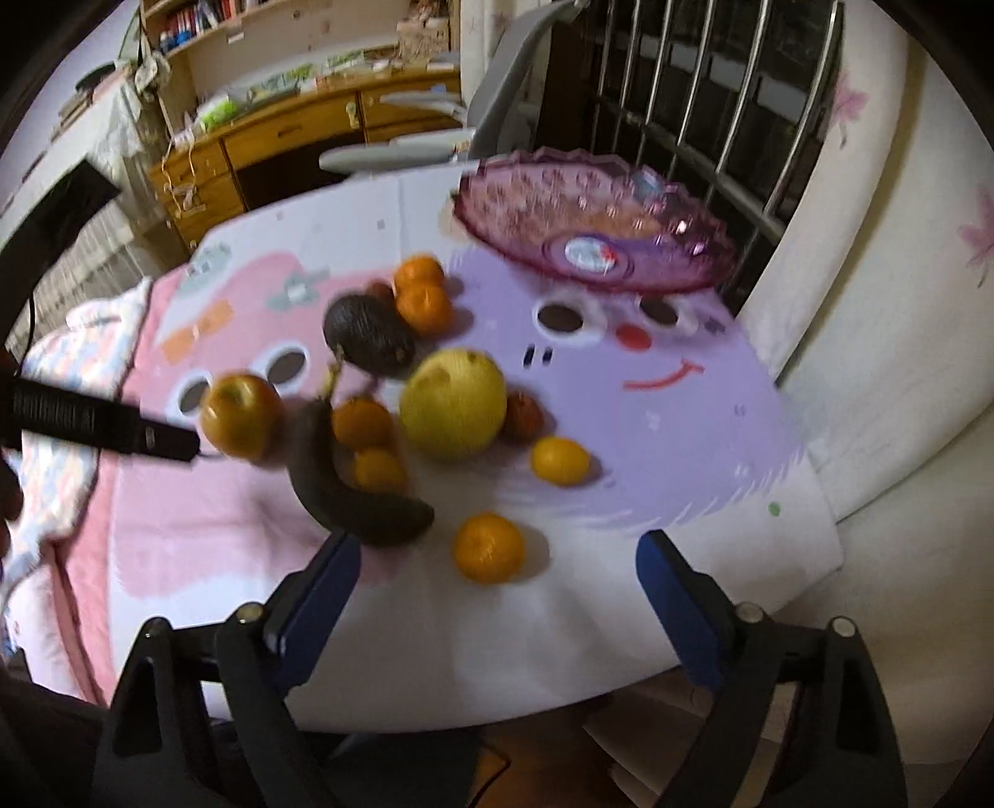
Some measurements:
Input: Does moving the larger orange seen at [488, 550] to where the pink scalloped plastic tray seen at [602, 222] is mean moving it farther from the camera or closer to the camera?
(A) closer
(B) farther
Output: (B) farther
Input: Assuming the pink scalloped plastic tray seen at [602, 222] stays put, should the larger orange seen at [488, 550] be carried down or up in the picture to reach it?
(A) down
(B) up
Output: (B) up
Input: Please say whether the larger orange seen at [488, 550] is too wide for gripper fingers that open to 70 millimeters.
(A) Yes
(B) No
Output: (B) No
